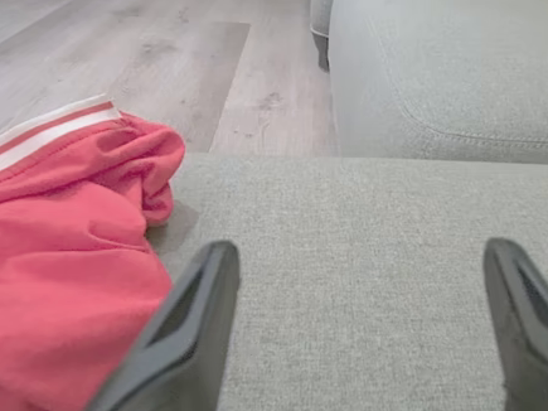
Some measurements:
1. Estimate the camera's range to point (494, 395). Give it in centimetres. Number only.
23.1
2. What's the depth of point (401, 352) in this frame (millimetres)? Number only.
254
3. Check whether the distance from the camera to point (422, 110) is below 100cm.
Yes.
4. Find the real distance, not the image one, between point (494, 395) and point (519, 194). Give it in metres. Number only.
0.193
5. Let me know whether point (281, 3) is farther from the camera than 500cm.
No.
